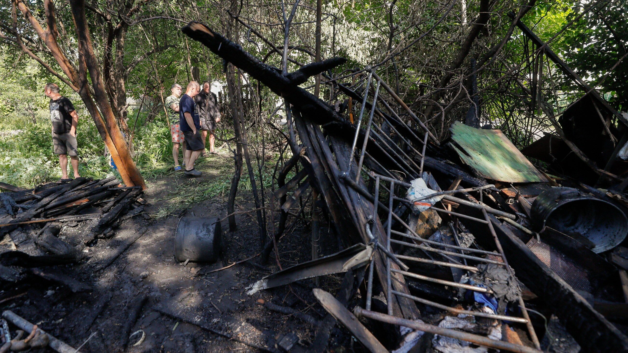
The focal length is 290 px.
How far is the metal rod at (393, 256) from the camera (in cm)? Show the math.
Edges: (376, 242), (407, 270)
Physical span ≈ 27.5 cm
Span in pixels = √((407 − 376)² + (270 − 242)²) = 42 px
Depth = focal length × physical span / span in pixels = 290 × 27.5 / 42 = 189.9 cm
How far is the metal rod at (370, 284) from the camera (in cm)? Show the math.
Edges: (372, 259), (367, 310)
Physical span ≈ 28.7 cm
Span in pixels = √((372 − 367)² + (310 − 259)²) = 51 px
Depth = focal length × physical span / span in pixels = 290 × 28.7 / 51 = 163.2 cm
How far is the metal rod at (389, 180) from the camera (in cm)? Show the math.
Edges: (368, 173), (410, 186)
Physical span ≈ 37.9 cm
Span in pixels = √((410 − 368)² + (186 − 173)²) = 44 px
Depth = focal length × physical span / span in pixels = 290 × 37.9 / 44 = 249.8 cm
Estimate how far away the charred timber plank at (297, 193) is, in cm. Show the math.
Edges: (308, 179), (282, 209)
Physical span ≈ 41.4 cm
Span in pixels = √((308 − 282)² + (209 − 179)²) = 40 px
Depth = focal length × physical span / span in pixels = 290 × 41.4 / 40 = 300.1 cm
